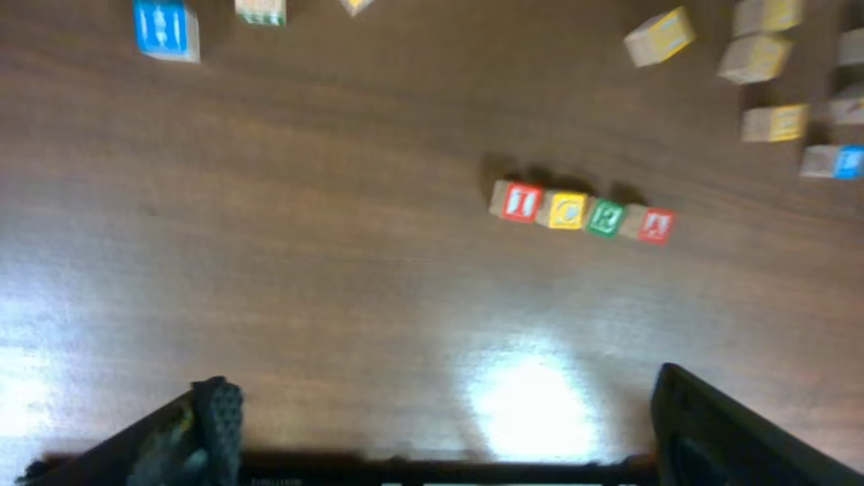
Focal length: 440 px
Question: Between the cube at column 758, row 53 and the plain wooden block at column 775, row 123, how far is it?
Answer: 0.069 metres

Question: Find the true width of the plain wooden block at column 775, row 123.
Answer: 0.031 metres

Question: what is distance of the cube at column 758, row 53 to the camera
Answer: 0.387 metres

